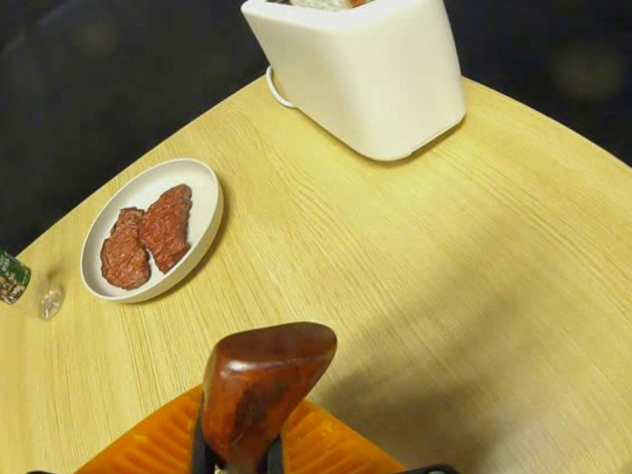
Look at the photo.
(1) Need depth of the wooden table at [476, 262] from the camera. Give it in cm. Just the number.
Solution: 25.1
(2) Can you tell how far the brown wooden spoon at [256, 397] is from the camera (cm)? Just the number.
Solution: 8.6
(3) Between the spot at [287, 78] and the wooden table at [476, 262], how far is it (cm)? Just the number.
Solution: 26.1
(4) Distance of the spot at [372, 160] from the lens (cm)? Just the number.
Solution: 34.2
(5) Is the spot at [376, 92] or is the spot at [287, 78] the farther one from the camera?
Solution: spot at [287, 78]
(6) Need the closer of the spot at [426, 93] and the spot at [60, 157] to the camera.
Solution: spot at [426, 93]
(7) Which of the spot at [367, 174] or the spot at [423, 29] is the shorter distance from the camera?
Solution: spot at [423, 29]
